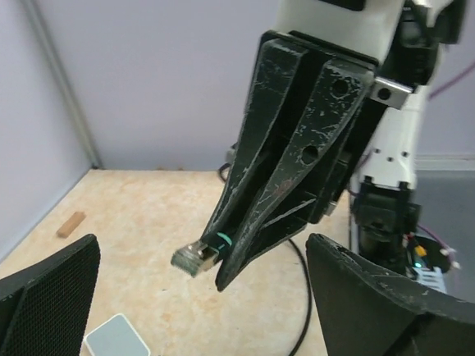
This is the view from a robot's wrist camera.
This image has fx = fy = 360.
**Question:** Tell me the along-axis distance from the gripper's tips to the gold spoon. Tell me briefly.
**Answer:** I don't see the gold spoon anywhere in the frame.

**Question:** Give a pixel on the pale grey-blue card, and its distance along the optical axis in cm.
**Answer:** (116, 349), 52.3 cm

